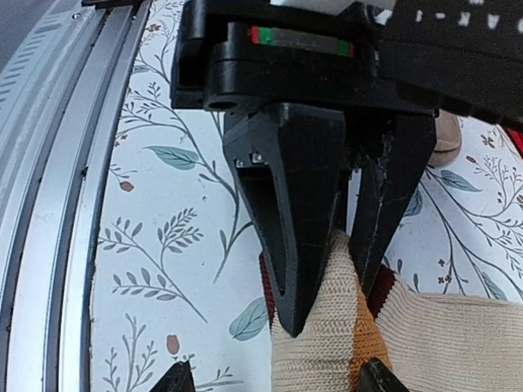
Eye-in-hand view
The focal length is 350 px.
Which direction, left or right, would you tug the beige knit seen at (483,362) to get it nearer the middle of the image?
left
If this photo were rotated a quarter turn anticlockwise, which part would the beige knit seen at (483,362) end up in, top or bottom?
top
